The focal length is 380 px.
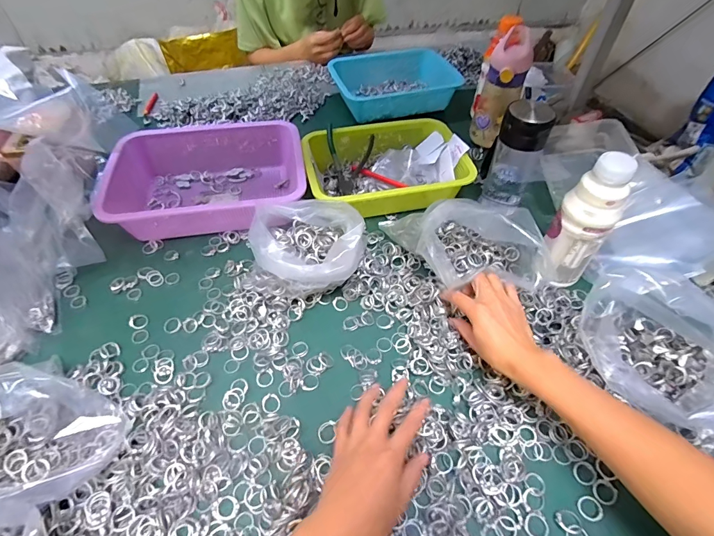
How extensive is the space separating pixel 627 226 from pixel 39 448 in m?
0.790

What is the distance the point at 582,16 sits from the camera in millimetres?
2093

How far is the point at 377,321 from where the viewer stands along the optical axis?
0.516m

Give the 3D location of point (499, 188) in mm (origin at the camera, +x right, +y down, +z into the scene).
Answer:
(231, -128, 622)

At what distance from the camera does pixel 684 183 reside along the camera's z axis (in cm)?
58.5

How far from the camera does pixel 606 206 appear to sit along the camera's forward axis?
0.447m

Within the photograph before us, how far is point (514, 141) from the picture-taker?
0.534 meters

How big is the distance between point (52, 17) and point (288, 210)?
1682 millimetres

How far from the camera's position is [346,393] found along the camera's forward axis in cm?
45.5

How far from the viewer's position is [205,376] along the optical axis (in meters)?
0.463

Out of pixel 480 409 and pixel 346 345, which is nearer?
pixel 480 409

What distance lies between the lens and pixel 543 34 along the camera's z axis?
6.818ft

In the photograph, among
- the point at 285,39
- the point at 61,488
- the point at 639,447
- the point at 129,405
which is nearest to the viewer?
the point at 639,447

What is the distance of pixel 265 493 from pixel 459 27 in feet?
7.410

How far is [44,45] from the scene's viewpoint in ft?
4.869

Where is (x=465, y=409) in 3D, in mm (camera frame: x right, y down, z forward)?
(123, 161, 435)

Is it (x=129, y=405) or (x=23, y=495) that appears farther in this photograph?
(x=129, y=405)

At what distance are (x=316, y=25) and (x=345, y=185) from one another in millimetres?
673

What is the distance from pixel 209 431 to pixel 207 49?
4.439ft

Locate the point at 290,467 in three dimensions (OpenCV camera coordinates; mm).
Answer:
(-69, 205, 393)

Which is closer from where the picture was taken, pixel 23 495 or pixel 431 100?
pixel 23 495

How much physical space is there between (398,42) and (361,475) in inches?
81.60

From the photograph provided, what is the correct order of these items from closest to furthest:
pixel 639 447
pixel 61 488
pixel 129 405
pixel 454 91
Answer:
pixel 639 447 → pixel 61 488 → pixel 129 405 → pixel 454 91
